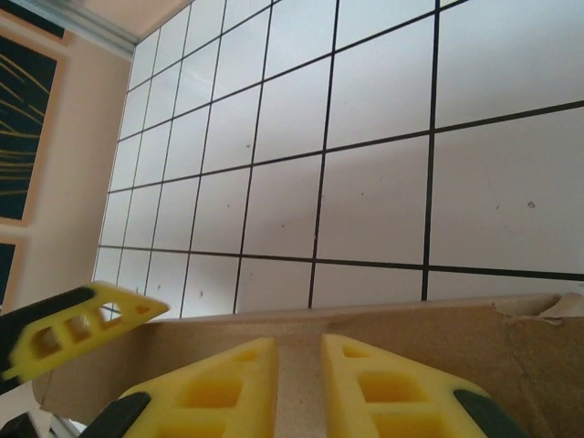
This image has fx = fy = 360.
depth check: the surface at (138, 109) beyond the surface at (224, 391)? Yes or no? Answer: yes
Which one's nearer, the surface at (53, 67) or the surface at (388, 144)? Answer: the surface at (388, 144)
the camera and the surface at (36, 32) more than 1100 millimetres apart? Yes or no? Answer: no
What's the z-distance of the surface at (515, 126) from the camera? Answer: roughly 228 millimetres
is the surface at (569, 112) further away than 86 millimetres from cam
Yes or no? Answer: yes
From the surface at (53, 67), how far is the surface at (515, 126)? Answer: roughly 768 millimetres
